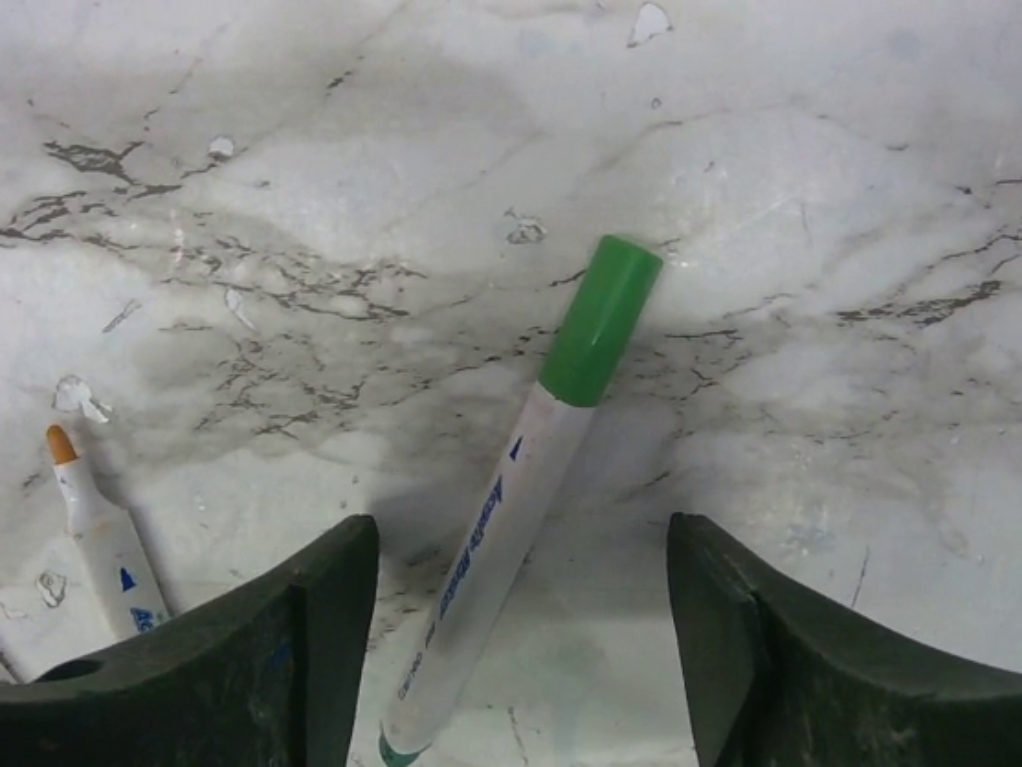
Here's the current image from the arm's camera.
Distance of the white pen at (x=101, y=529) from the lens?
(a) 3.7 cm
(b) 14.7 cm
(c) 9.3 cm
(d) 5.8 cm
(b) 14.7 cm
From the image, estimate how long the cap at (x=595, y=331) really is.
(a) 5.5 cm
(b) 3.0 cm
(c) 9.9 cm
(b) 3.0 cm
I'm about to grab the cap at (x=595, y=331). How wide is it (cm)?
1.2 cm
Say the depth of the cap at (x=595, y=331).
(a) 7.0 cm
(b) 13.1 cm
(b) 13.1 cm
